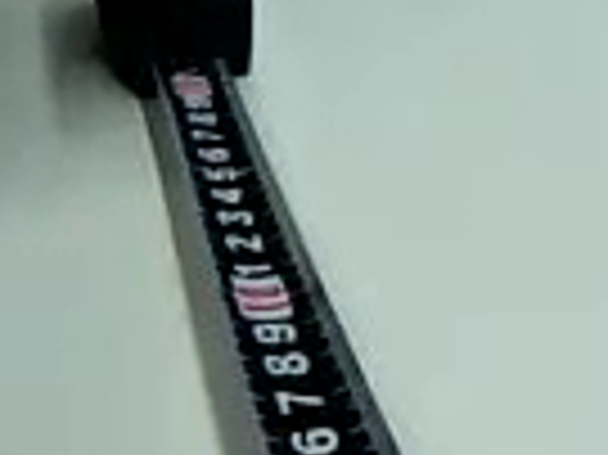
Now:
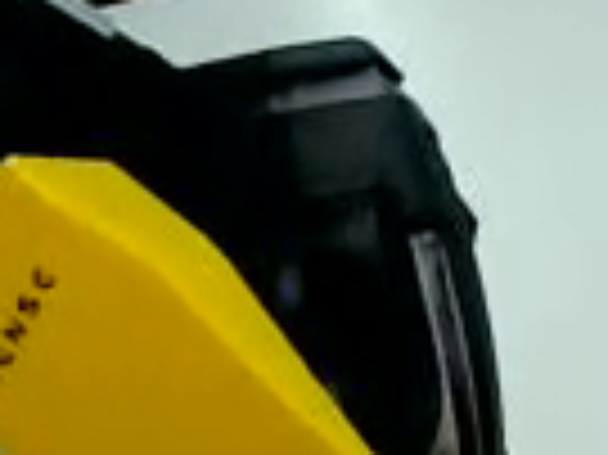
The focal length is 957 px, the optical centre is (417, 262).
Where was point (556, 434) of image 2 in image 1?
[291, 2]
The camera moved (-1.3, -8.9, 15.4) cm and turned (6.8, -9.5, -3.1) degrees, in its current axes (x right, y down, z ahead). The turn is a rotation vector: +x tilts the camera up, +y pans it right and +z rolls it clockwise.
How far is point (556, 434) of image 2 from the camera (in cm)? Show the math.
Match in image 1: (291, 2)
Lens distortion: too large to triangulate
Estimated depth ≈ 19.0 cm
